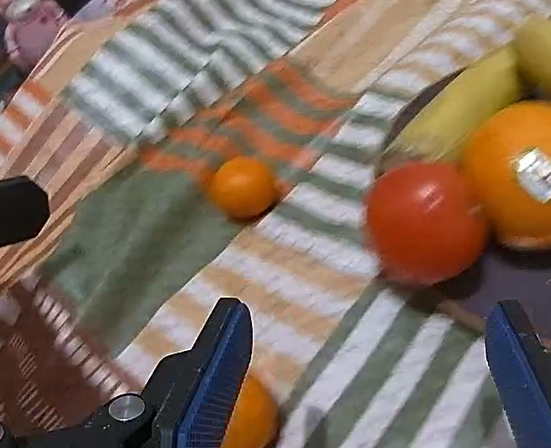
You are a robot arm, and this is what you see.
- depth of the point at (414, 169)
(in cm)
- 18.5 cm
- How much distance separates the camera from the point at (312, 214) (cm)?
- 26.3 cm
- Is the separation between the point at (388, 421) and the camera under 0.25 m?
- yes
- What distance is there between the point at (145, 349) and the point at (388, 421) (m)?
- 0.118 m
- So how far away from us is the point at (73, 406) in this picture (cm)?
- 21.0 cm
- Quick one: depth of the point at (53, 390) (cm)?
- 21.0 cm
